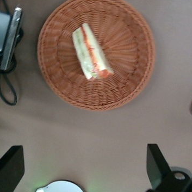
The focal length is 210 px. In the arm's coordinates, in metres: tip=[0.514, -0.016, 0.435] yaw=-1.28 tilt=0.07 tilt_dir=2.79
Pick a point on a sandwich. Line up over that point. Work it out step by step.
Sandwich: at (91, 52)
Going straight down, the gripper lands at: (114, 62)
Error right in the image ≈ -0.051 m
Error up in the image ≈ 0.037 m
Image right, in the arm's axes = (cos(yaw), sin(yaw)) = (cos(-1.28), sin(-1.28)) = (0.287, -0.958)
Image up, in the arm's axes = (-sin(yaw), cos(yaw)) = (0.958, 0.287)
Move = error right × image right + error up × image up = -0.051 × (0.287, -0.958) + 0.037 × (0.958, 0.287) = (0.021, 0.059) m
New position = tip + move = (0.514, -0.016) + (0.021, 0.059) = (0.535, 0.043) m
Distance to move = √(0.021² + 0.059²) = 0.063 m
Lined up before the move (within 0.02 m)? 0.063 ≥ 0.02, so no
